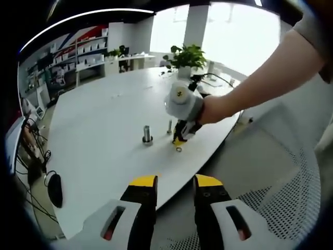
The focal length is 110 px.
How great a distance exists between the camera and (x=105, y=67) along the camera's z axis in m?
2.229

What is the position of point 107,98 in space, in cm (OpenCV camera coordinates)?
(-39.4, -16.8, 56.0)

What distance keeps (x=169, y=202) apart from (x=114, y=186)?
5.75 inches

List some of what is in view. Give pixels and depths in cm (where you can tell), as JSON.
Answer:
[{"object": "potted plant", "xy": [187, 56], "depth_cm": 85.2}, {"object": "black mouse", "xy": [54, 188]}, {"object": "stud", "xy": [147, 135], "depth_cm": 32.3}, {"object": "washer", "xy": [178, 149], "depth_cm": 35.0}, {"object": "bolt", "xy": [169, 129], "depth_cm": 38.6}]

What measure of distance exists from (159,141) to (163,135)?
0.032 m

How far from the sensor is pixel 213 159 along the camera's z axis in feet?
1.091

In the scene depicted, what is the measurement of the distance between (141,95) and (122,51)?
361.9cm

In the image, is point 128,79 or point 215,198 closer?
point 215,198

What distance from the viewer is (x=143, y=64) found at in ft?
9.543

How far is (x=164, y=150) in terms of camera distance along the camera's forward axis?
34.0cm

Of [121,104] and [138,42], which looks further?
[138,42]

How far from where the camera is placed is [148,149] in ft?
1.096

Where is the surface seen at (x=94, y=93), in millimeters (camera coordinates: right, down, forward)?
(-574, -245, 619)

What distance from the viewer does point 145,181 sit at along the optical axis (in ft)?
0.299

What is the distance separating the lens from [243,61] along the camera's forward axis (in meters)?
1.965

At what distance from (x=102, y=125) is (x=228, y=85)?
1236 mm

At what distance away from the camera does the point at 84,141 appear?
0.312 meters

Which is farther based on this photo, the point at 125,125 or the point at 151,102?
the point at 151,102
